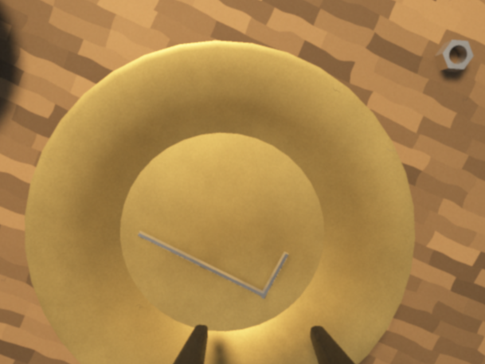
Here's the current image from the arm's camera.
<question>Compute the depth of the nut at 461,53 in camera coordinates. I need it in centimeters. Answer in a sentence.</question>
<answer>Along the camera's viewing axis, the nut at 461,53 is 16.6 cm out.</answer>
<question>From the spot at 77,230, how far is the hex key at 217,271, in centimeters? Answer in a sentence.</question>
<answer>As the crow flies, the spot at 77,230 to the hex key at 217,271 is 7.0 cm.</answer>
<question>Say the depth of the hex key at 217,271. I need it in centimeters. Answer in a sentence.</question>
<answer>From where the picture was taken, the hex key at 217,271 is about 17.3 cm away.</answer>
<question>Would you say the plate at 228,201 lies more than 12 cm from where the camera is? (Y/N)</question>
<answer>Y</answer>
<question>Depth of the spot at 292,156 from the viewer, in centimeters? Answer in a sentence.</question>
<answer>The distance between the lens and the spot at 292,156 is 16.9 cm.</answer>
